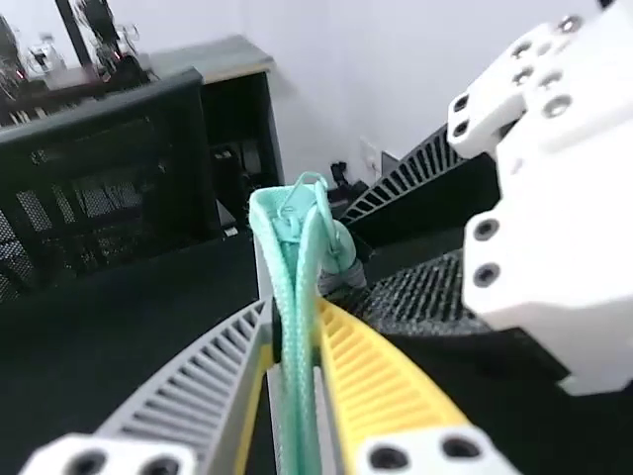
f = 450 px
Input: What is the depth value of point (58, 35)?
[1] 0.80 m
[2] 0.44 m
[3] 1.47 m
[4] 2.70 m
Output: [3]
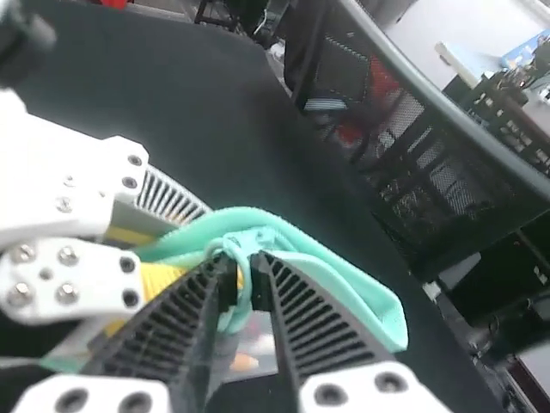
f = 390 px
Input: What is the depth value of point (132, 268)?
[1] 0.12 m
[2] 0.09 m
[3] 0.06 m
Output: [1]
